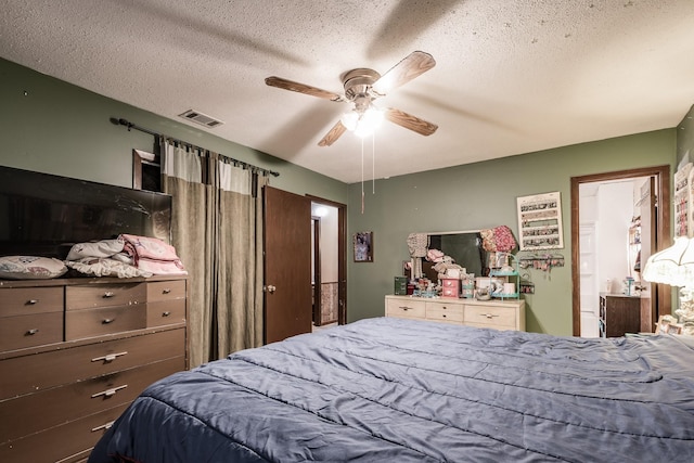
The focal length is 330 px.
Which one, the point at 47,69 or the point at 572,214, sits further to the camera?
the point at 572,214

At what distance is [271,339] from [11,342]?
85.2 inches

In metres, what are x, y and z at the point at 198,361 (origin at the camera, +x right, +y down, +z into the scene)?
(-1.29, 1.14, 2.88)

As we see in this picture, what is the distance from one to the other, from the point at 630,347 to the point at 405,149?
255cm

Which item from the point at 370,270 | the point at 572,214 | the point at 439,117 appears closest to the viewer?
the point at 439,117

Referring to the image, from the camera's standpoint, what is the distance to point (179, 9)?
158 cm

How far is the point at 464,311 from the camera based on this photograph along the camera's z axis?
366 cm

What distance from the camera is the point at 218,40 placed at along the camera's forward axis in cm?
180

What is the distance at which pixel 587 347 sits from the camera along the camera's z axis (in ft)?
5.78

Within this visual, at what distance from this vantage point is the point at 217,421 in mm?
1033

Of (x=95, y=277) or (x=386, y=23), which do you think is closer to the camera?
(x=386, y=23)

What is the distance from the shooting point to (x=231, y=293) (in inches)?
126

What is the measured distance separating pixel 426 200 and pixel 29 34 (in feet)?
12.9

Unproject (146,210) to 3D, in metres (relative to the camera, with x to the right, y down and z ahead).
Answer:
(-1.57, -0.16, 2.59)

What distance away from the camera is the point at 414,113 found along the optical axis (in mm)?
2662

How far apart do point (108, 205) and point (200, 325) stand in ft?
3.98

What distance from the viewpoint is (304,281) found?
13.3 feet

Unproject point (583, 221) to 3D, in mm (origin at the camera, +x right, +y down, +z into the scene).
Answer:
(4257, -175, 5922)

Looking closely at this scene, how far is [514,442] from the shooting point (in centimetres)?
87

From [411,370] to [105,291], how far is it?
1.84 meters

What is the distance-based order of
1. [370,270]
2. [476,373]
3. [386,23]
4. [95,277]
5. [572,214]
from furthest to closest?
1. [370,270]
2. [572,214]
3. [95,277]
4. [386,23]
5. [476,373]

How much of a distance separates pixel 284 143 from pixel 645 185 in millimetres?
3920
